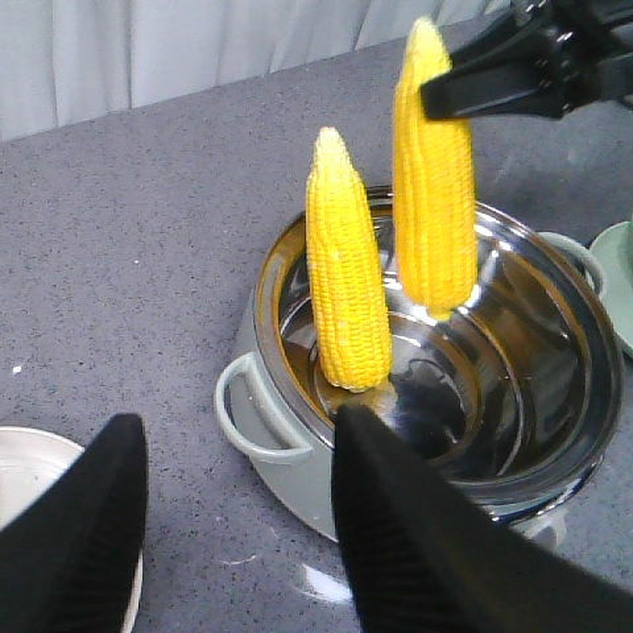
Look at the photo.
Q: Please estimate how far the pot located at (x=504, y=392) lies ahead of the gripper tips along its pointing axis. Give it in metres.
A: 0.304
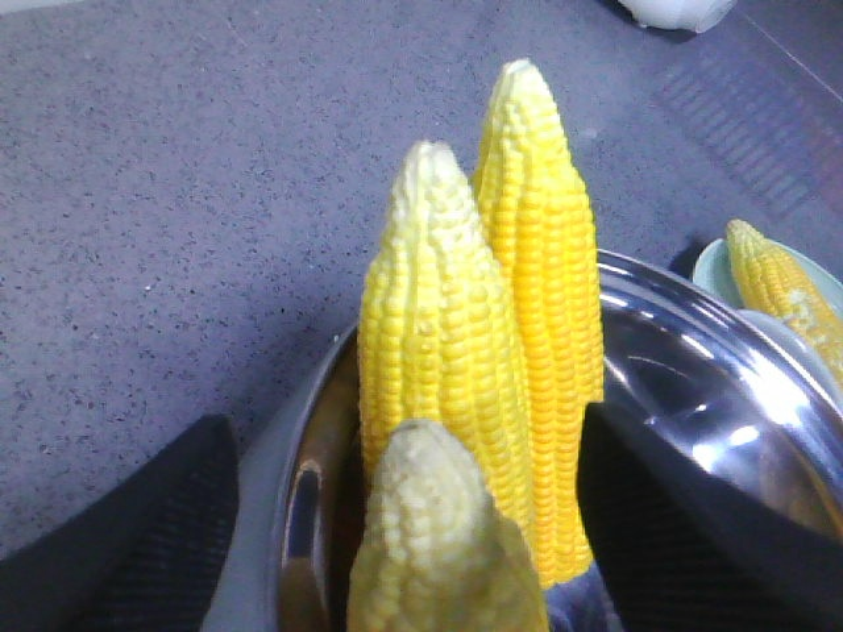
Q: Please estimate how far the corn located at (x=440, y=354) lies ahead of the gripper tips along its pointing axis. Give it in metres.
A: 0.038
